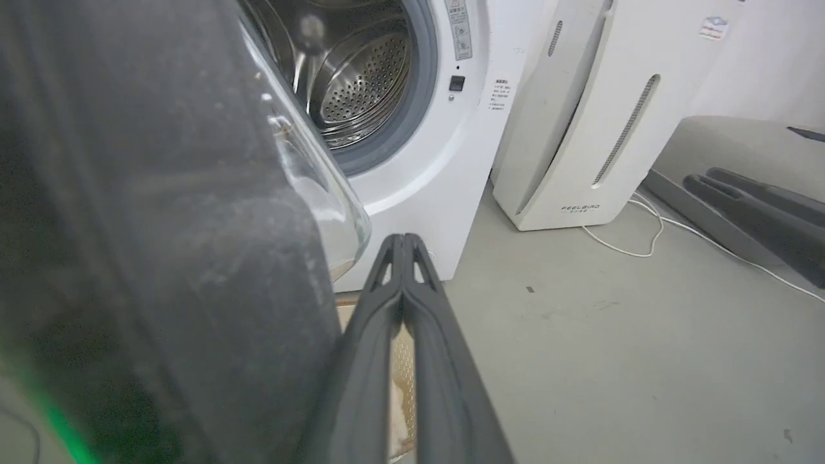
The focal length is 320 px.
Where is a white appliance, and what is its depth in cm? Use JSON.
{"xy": [628, 50], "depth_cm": 65.2}
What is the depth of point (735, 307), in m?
0.848
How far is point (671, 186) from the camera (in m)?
1.250
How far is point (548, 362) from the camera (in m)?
0.665
